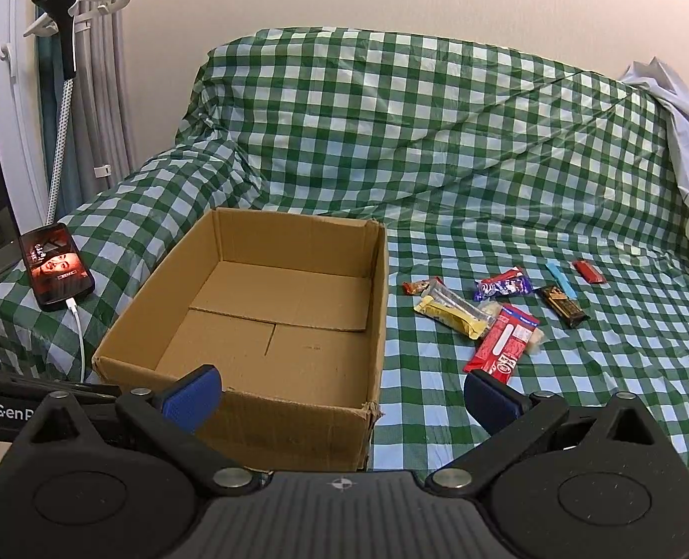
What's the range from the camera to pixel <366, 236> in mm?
approximately 558mm
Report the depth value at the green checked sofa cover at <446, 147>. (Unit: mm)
approximately 755mm
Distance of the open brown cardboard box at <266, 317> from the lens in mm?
approximately 511mm
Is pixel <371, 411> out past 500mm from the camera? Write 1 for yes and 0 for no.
0
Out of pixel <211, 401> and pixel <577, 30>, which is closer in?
pixel <211, 401>
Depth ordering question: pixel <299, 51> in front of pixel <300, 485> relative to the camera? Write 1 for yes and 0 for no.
0
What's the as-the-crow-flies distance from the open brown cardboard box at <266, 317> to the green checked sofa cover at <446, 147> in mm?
approximately 532mm
